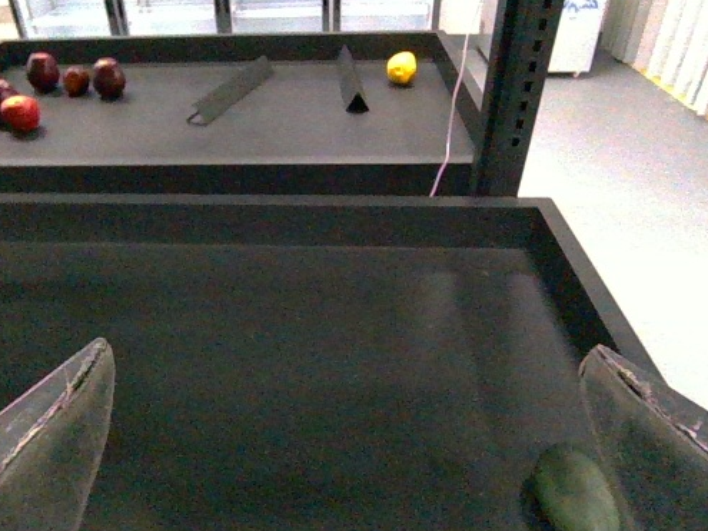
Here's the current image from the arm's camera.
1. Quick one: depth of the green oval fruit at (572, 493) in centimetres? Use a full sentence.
Looking through the camera, the green oval fruit at (572, 493) is about 44.2 cm away.
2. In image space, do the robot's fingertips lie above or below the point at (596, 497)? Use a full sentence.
In the picture, the robot's fingertips are above the point at (596, 497).
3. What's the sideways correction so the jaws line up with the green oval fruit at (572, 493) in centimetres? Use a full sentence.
The sideways correction needed to align the end effector with the green oval fruit at (572, 493) is 20.4 cm to the right.
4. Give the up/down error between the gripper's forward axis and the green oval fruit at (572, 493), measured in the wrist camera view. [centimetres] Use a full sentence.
In the tool frame, the up-or-down offset from the tool line to the green oval fruit at (572, 493) is 32.6 cm down.
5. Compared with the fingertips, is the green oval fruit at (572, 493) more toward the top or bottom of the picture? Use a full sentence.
The green oval fruit at (572, 493) is closer to the bottom edge than the fingertips.
